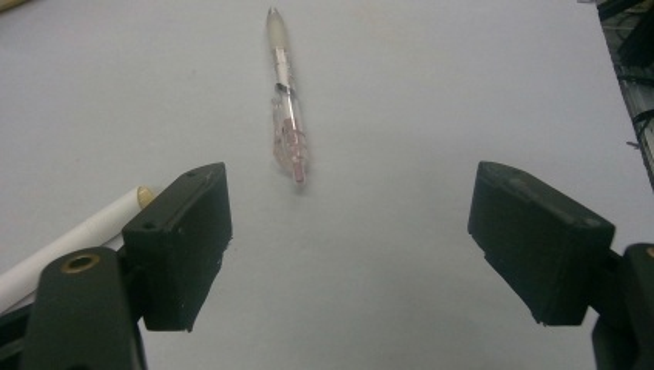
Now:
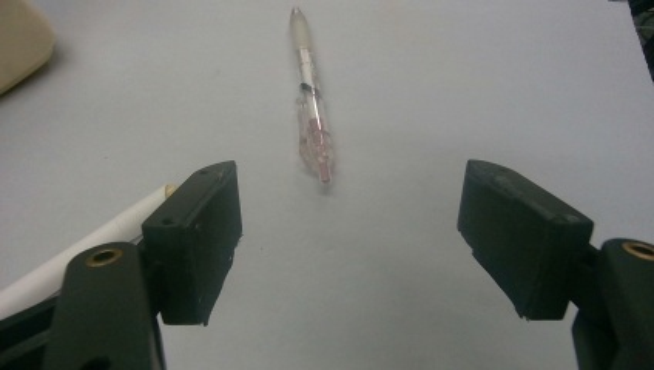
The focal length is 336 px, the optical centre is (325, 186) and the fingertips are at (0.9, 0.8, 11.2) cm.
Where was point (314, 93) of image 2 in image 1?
[290, 93]
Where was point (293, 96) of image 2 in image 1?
[269, 96]
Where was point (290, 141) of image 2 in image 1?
[265, 141]
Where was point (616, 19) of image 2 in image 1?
[584, 20]
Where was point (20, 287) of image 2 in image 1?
out of view
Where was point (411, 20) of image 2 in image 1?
[388, 21]
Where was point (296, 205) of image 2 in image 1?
[270, 205]
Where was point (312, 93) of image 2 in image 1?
[287, 93]
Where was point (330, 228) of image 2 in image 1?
[305, 228]
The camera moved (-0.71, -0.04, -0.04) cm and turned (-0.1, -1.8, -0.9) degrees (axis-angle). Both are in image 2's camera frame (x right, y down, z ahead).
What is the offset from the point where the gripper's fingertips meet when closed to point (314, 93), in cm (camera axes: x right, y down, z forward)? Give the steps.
Same point in image 1: (290, 93)
Lens distortion: small, but there's too little parallax to triangulate reliably
Depth ≈ 18.5 cm
Right of the camera = (x - centre x) · depth / focal length = (314 - 325) · 18.5 / 336 = -0.6 cm
Down from the camera = (y - centre y) · depth / focal length = (93 - 186) · 18.5 / 336 = -5.1 cm
Offset = (right, down, depth) - fingertips = (-0.6, -5.1, 18.5) - (0.9, 0.8, 11.2) = (-1.5, -5.9, 7.3) cm
Between the fingers? no
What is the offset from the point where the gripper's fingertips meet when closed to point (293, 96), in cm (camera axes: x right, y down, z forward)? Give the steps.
Same point in image 1: (269, 96)
Lens distortion: small
Corrected for the turn = (269, 96) rotated by (0.1, 1.8, 0.9) degrees = (281, 95)
Parallax in x = 281 - 293 = -12 px
Pixels from centre = 281 - 325 = -44 px
Depth = (focal length · move right - pixels from centre · move ahead) / parallax = (336 · (-0.71) - (-44) · (-0.04)) / (-12) = (-238.56 - 1.76) / (-12) = -240.32 / (-12) = 20.0 cm
Right of the camera = (x - centre x) · depth / focal length = (293 - 325) · 20.0 / 336 = -1.9 cm
Down from the camera = (y - centre y) · depth / focal length = (96 - 186) · 20.0 / 336 = -5.4 cm
Offset = (right, down, depth) - fingertips = (-1.9, -5.4, 20.0) - (0.9, 0.8, 11.2) = (-2.8, -6.2, 8.8) cm
Between the fingers? no
